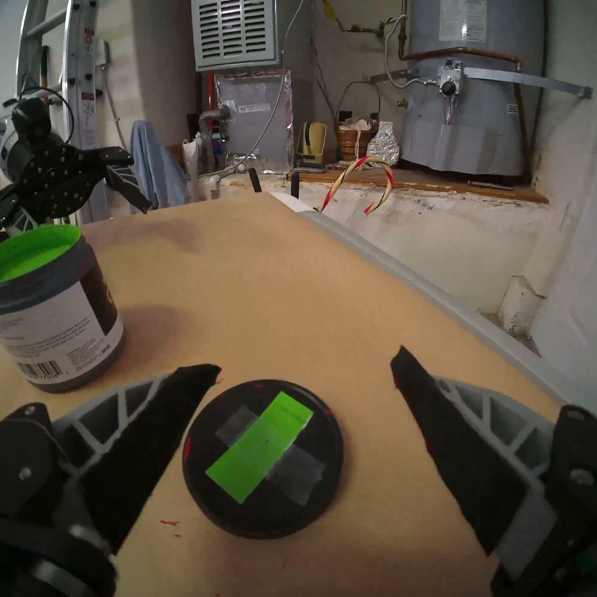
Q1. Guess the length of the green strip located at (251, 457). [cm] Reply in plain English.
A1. Best guess, 5.1 cm.

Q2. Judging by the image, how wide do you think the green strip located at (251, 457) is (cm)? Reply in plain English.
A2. Roughly 2.0 cm.

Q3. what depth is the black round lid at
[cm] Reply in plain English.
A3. 11.2 cm, roughly.

